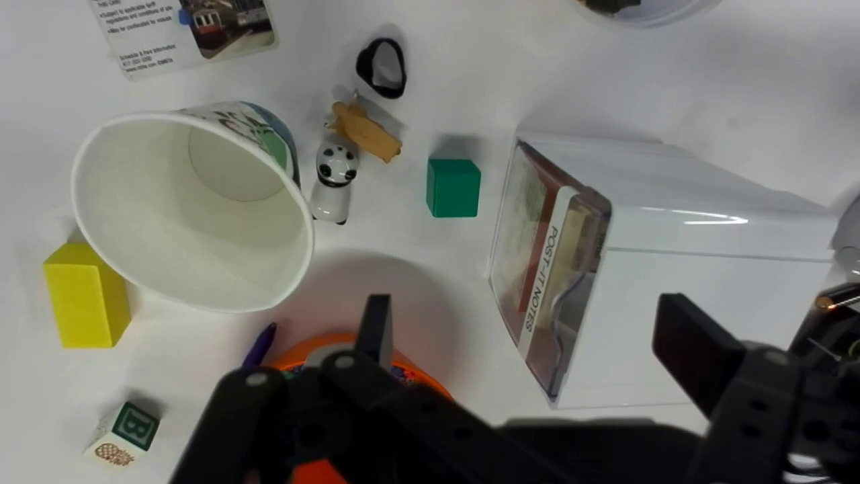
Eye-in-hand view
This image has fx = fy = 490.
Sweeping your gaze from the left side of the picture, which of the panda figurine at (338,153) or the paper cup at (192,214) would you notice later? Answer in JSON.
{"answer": "the panda figurine"}
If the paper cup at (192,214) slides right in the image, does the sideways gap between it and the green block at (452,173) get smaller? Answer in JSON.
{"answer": "yes"}
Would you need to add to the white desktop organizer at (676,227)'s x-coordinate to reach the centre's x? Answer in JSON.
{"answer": "no"}
